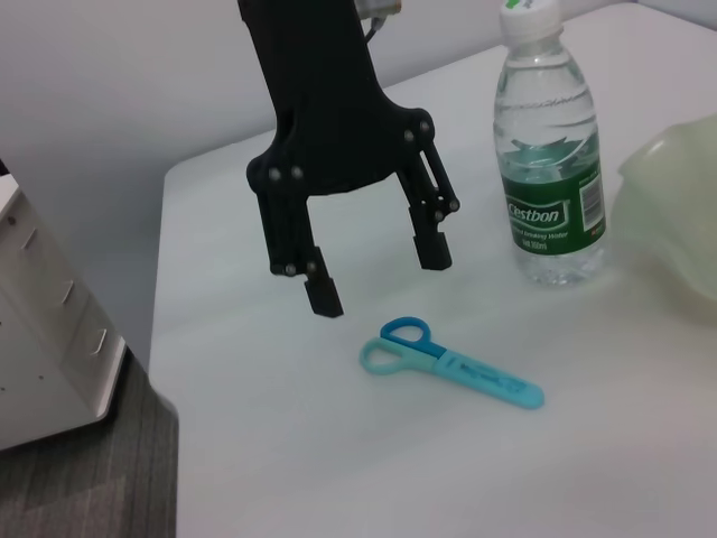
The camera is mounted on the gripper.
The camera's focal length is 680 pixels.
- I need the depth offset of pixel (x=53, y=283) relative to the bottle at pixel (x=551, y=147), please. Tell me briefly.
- The front-to-back separation from the bottle at pixel (x=551, y=147) back to pixel (x=53, y=283) is 1249 mm.
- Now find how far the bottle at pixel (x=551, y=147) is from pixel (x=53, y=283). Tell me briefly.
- The distance from pixel (x=53, y=283) to the bottle at pixel (x=551, y=147) is 1517 mm.
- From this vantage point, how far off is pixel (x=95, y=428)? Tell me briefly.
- Pixel (x=95, y=428) is at a depth of 1675 mm.
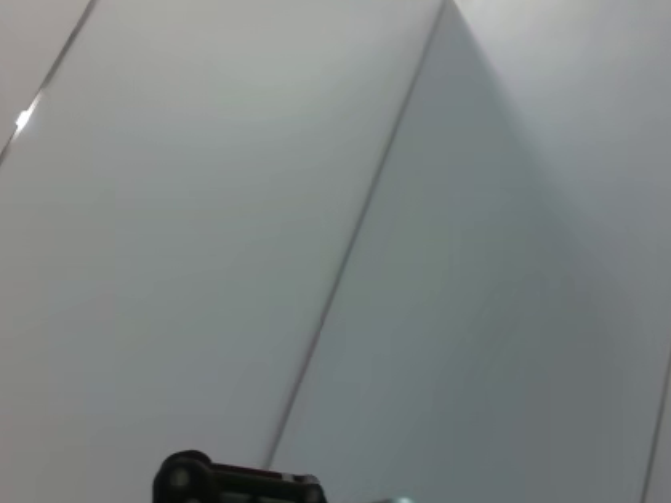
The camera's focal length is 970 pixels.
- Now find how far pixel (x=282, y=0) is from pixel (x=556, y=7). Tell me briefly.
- The distance from pixel (x=556, y=7) to pixel (x=282, y=0) is 284 mm.
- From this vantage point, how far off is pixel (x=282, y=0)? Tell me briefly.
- Pixel (x=282, y=0) is at a depth of 1034 mm.
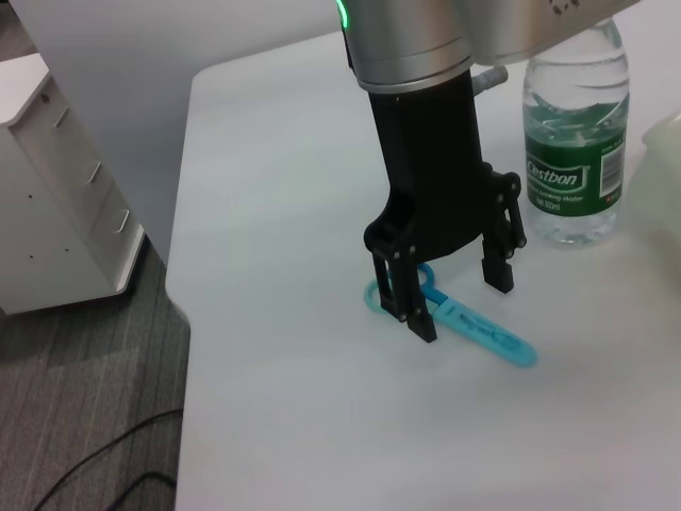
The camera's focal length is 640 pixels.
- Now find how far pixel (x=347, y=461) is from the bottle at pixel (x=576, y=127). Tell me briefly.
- The distance from the bottle at pixel (x=576, y=127) to pixel (x=347, y=461) is 228 mm.
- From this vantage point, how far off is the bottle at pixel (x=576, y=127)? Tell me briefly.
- The bottle at pixel (x=576, y=127) is at a depth of 371 mm.
